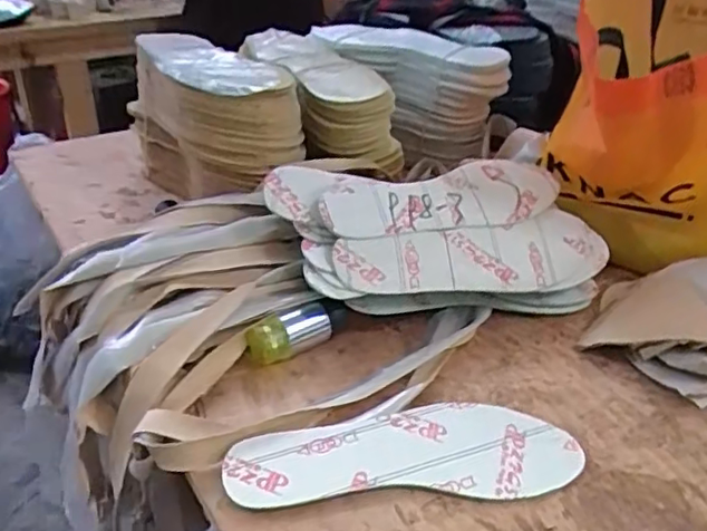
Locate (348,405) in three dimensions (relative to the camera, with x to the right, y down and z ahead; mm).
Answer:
(-3, 97, 460)

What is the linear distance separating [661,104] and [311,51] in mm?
429

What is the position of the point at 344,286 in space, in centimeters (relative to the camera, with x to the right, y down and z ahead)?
(-0.7, 1.5, 49.6)

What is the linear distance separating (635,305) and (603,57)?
0.199 metres

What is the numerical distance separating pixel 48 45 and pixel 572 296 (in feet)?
4.821

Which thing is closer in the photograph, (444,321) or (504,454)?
(504,454)

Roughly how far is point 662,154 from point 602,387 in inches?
7.32

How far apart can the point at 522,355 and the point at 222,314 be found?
0.235m

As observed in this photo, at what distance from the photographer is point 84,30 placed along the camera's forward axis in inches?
57.33

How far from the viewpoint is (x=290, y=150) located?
25.48 inches

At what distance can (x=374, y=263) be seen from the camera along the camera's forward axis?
511mm

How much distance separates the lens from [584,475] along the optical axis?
0.425m

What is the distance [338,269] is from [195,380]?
131 mm

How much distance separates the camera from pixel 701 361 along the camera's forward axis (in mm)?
486

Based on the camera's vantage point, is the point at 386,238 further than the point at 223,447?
Yes

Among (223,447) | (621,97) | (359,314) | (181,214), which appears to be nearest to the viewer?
(223,447)

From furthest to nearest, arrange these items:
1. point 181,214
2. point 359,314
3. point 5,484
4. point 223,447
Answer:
point 5,484 > point 181,214 > point 359,314 > point 223,447

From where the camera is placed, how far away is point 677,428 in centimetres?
46.3

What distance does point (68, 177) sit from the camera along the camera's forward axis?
0.788 meters

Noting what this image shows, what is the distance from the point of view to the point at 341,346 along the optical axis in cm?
52.7

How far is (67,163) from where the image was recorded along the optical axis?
2.732ft

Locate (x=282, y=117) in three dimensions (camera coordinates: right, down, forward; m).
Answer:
(-0.066, -0.138, 0.620)

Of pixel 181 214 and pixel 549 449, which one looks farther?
pixel 181 214
